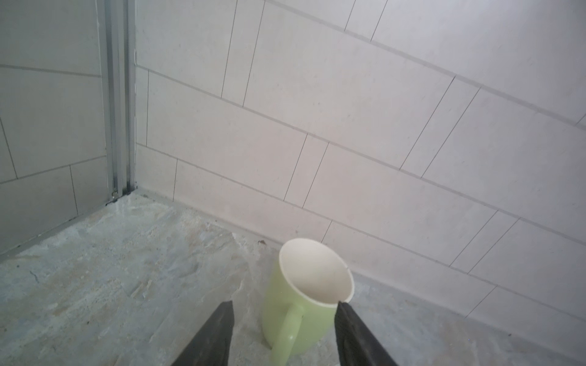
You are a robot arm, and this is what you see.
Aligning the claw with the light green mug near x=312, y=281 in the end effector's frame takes 3.8cm to the right and 11.3cm down.
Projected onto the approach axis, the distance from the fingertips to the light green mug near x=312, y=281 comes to 11.8cm.
